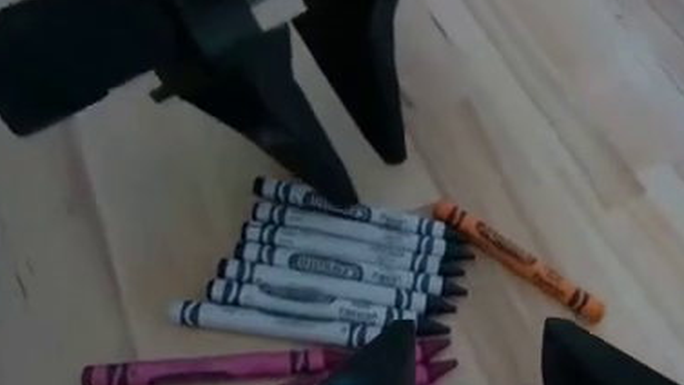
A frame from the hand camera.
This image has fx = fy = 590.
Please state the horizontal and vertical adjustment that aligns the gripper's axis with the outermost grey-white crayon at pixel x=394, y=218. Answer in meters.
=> left: 0.022 m; down: 0.021 m
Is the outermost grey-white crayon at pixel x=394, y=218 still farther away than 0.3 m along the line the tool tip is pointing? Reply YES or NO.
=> NO
